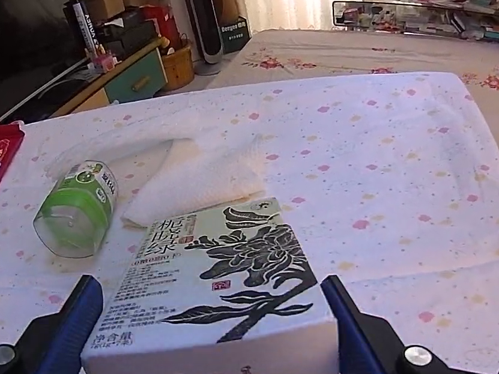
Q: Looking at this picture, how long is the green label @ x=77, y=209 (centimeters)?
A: 8.6cm end to end.
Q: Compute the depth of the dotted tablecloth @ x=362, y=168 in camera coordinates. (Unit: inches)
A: It's about 11.2in away.
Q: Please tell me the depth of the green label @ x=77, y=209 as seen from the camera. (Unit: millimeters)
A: Depth: 264mm.
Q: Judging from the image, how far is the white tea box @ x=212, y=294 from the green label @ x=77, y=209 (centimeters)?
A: That's roughly 18.6cm.
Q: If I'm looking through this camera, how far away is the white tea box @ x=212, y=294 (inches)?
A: That's 4.2in.
